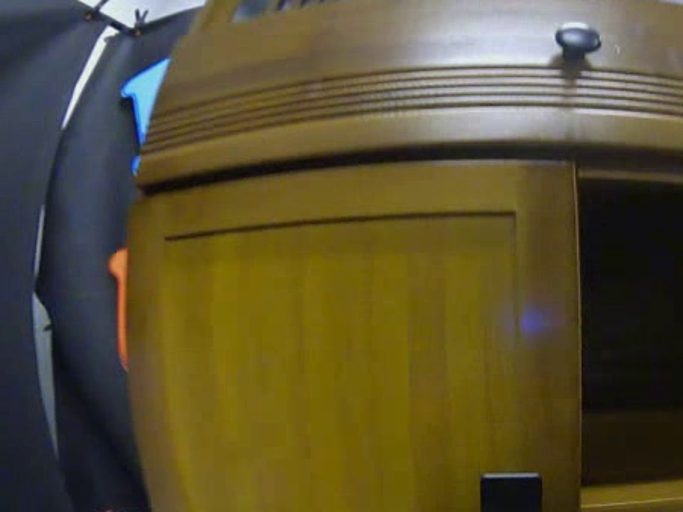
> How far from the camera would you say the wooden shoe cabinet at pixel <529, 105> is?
~238mm.
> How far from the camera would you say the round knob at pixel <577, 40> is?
~227mm.
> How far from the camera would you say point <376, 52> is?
~275mm.
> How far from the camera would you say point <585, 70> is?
~235mm.
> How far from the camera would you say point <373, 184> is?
~258mm.
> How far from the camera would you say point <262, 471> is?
~253mm.
